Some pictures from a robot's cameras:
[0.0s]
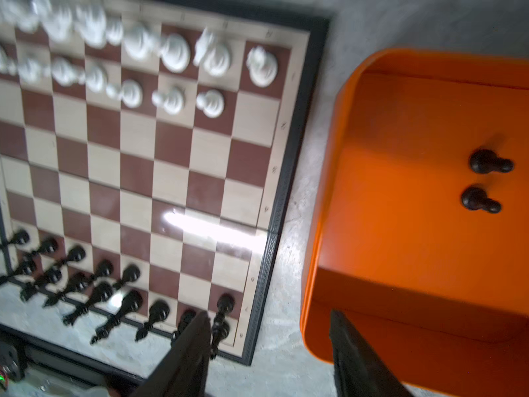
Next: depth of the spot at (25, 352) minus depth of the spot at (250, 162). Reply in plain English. Compared with the spot at (250, 162), the spot at (25, 352) is farther from the lens by 14.5 centimeters.
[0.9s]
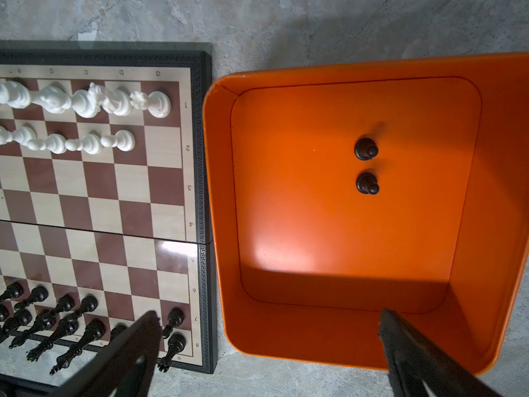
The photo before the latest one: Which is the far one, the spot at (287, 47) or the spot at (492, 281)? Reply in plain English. Of the spot at (287, 47) and the spot at (492, 281), the more remote from the camera is the spot at (492, 281).
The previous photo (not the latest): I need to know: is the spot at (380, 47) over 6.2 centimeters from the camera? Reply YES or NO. YES
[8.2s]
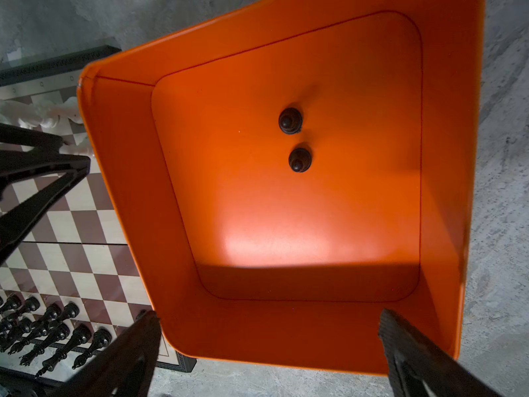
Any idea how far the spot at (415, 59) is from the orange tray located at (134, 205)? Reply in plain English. A string stretched from the spot at (415, 59) to the orange tray located at (134, 205) would measure 18.9 centimeters.
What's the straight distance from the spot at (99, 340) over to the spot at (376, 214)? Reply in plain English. The direct distance between the spot at (99, 340) and the spot at (376, 214) works out to 30.4 centimeters.
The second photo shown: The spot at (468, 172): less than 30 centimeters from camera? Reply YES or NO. YES
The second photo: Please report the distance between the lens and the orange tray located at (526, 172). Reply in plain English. From the lens, the orange tray located at (526, 172) is about 11.9 centimeters away.
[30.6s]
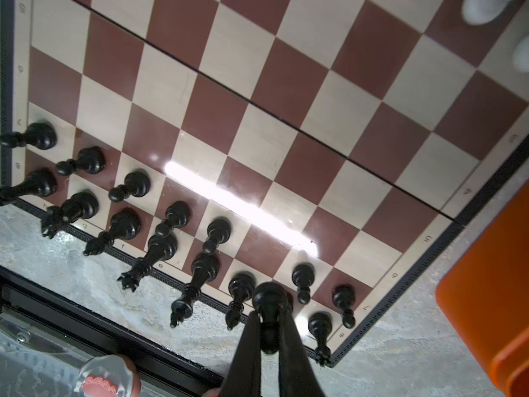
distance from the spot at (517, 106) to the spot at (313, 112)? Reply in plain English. The distance from the spot at (517, 106) to the spot at (313, 112) is 9.9 centimeters.
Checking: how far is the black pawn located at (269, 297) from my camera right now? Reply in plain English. The distance between the lens and the black pawn located at (269, 297) is 9.5 centimeters.
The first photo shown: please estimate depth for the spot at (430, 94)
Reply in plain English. The distance between the lens and the spot at (430, 94) is 14.8 centimeters.
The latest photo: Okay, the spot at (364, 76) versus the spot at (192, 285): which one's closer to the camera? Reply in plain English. Measured from the camera, the closer of the spot at (364, 76) and the spot at (192, 285) is the spot at (364, 76).
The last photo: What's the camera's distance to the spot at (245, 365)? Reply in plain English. The range from the camera to the spot at (245, 365) is 6.5 centimeters.
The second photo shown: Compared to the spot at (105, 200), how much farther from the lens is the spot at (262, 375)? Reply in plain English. Measured from the camera, the spot at (262, 375) sits behind the spot at (105, 200) by 4.5 centimeters.
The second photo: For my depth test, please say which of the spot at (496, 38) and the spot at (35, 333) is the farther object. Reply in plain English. Given the spot at (496, 38) and the spot at (35, 333), the farther one from the lens is the spot at (35, 333).
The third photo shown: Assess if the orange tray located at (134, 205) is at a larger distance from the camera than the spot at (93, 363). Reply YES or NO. YES
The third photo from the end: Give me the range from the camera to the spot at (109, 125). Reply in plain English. The estimated depth of the spot at (109, 125) from the camera is 18.9 centimeters.
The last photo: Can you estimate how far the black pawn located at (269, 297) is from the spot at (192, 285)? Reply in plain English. From the spot at (192, 285) to the black pawn located at (269, 297) it is 6.6 centimeters.
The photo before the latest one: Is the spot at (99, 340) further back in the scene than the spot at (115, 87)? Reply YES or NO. YES
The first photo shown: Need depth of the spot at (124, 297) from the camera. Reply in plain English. The estimated depth of the spot at (124, 297) from the camera is 22.6 centimeters.
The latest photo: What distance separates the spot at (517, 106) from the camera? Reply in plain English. The scene depth at the spot at (517, 106) is 10.6 centimeters.
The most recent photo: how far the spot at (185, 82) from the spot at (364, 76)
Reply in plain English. Measured in 3D, the distance from the spot at (185, 82) to the spot at (364, 76) is 9.5 centimeters.
